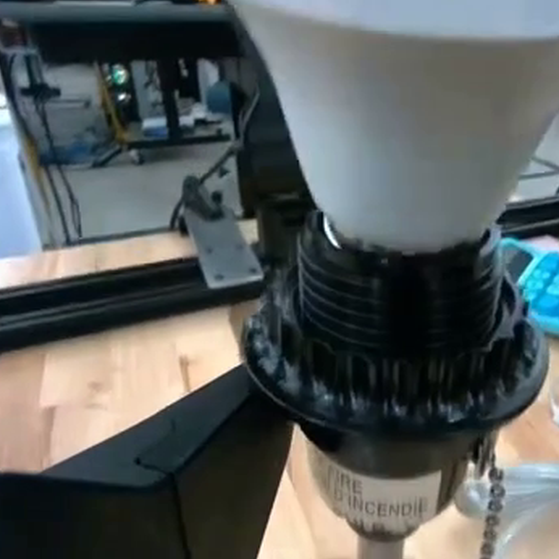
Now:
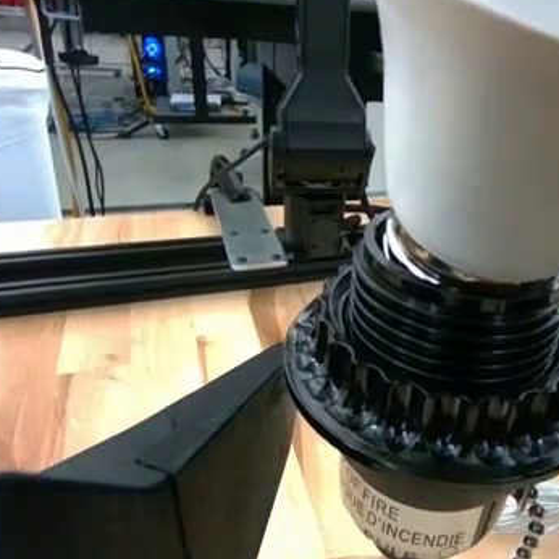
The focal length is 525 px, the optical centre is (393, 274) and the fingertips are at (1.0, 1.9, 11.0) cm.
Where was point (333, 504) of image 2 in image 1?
[326, 515]
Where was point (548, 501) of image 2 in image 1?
[534, 484]
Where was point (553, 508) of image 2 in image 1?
[539, 490]
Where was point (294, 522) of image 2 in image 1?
[288, 536]
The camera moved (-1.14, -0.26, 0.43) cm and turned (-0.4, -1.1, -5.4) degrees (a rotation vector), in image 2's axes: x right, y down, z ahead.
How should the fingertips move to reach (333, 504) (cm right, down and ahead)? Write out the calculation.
In image 1: (326, 515)
Lens distortion: small
Corrected for the turn = (326, 515) rotated by (0.4, 1.1, 5.4) degrees = (314, 503)
Parallax in x = 314 − 333 = -19 px
Pixels from centre = 314 − 393 = -79 px
Depth = (focal length × move right − pixels from centre × move ahead) / parallax = (525 × (-1.14) − (-79) × 0.43) / (-19) = (-598.5 − (-33.97)) / (-19) = -564.53 / (-19) = 29.7 cm
Right of the camera = (x − centre x) × depth / focal length = (333 − 393) × 29.7 / 525 = -3.4 cm
Down from the camera = (y − centre y) × depth / focal length = (504 − 274) × 29.7 / 525 = 13.0 cm
Offset = (right, down, depth) − fingertips = (-3.4, 13.0, 29.7) − (1.0, 1.9, 11.0) = (-4.4, 11.1, 18.7) cm
Between the fingers? no
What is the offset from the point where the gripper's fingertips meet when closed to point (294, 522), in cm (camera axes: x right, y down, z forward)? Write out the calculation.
In image 1: (288, 536)
Lens distortion: small
Corrected for the turn = (288, 536) rotated by (0.4, 1.1, 5.4) degrees = (275, 520)
Parallax in x = 275 − 294 = -19 px
Pixels from centre = 275 − 393 = -118 px
Depth = (focal length × move right − pixels from centre × move ahead) / parallax = (525 × (-1.14) − (-118) × 0.43) / (-19) = (-598.5 − (-50.74)) / (-19) = -547.76 / (-19) = 28.8 cm
Right of the camera = (x − centre x) × depth / focal length = (294 − 393) × 28.8 / 525 = -5.4 cm
Down from the camera = (y − centre y) × depth / focal length = (522 − 274) × 28.8 / 525 = 13.6 cm
Offset = (right, down, depth) − fingertips = (-5.4, 13.6, 28.8) − (1.0, 1.9, 11.0) = (-6.4, 11.7, 17.8) cm
Between the fingers? no
